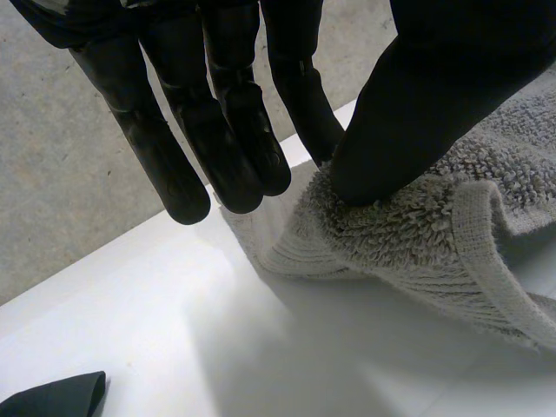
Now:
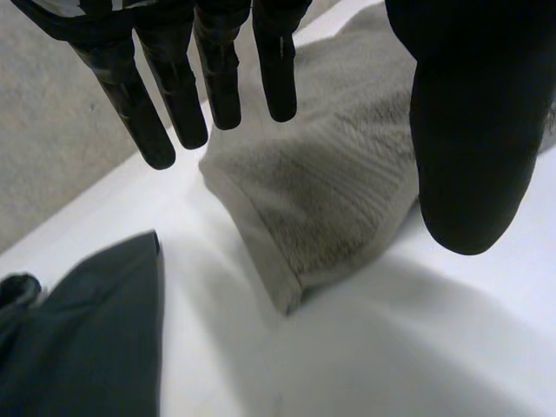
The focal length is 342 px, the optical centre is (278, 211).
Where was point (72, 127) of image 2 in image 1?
[86, 191]
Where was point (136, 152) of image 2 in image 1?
[147, 220]
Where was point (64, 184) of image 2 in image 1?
[68, 246]
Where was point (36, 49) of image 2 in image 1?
[66, 117]
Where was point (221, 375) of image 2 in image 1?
out of view
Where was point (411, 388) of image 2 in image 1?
out of view
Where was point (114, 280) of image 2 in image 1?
out of view
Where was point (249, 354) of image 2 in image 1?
out of view
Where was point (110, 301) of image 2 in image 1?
out of view
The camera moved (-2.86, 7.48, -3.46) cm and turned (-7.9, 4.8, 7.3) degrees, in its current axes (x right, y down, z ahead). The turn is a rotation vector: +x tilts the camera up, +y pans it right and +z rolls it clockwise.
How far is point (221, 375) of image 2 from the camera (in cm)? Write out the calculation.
Match in image 1: out of view, so can't triangulate
Estimated depth ≈ 14.9 cm
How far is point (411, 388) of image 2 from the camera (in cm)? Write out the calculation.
Match in image 1: out of view, so can't triangulate
Estimated depth ≈ 11.1 cm
